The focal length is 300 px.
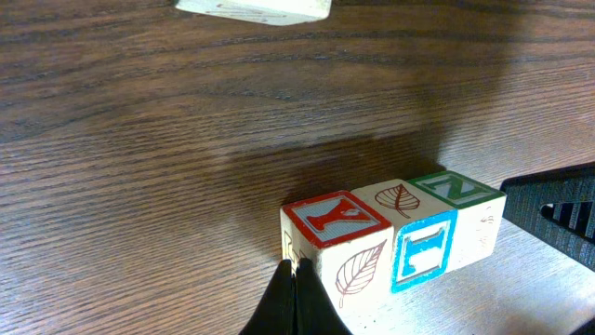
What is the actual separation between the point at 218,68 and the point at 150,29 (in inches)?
0.80

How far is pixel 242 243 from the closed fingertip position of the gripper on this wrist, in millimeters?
28

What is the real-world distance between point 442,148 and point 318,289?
100mm

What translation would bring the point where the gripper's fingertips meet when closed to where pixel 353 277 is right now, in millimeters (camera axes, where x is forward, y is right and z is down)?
(1, 19, 1)

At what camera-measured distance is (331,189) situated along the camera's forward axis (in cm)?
12.3

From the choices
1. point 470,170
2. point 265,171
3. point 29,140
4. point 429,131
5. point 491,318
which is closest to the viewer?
point 29,140

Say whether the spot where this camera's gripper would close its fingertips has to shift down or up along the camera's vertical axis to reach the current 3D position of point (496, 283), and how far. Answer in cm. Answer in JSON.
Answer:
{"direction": "down", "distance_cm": 4.8}

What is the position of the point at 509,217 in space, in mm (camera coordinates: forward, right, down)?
(130, 92, 21)

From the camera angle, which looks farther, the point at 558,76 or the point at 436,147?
the point at 558,76

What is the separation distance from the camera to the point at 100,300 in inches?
3.87

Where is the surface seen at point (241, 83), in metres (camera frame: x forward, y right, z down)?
(0.094, -0.018, -0.027)

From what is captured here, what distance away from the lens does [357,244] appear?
9.2 cm

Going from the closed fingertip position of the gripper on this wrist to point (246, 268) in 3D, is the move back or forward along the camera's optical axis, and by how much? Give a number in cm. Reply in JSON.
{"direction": "forward", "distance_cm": 2.3}

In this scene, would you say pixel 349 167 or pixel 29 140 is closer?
pixel 29 140

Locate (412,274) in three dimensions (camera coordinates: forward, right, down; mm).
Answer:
(109, 41, 39)

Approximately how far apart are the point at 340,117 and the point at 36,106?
0.09 m

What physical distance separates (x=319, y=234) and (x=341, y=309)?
0.088 feet

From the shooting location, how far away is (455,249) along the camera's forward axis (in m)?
0.12

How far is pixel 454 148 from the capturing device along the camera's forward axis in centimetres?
14.6

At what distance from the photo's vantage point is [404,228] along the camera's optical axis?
0.10 metres

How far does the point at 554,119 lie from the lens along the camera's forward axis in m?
0.17

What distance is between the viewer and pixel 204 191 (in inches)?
3.97

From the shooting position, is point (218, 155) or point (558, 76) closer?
point (218, 155)

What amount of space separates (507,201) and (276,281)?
0.360 ft

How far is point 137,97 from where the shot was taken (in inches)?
3.31

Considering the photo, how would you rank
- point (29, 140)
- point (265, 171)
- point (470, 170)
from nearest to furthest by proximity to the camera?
point (29, 140) < point (265, 171) < point (470, 170)

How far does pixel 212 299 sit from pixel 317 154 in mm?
69
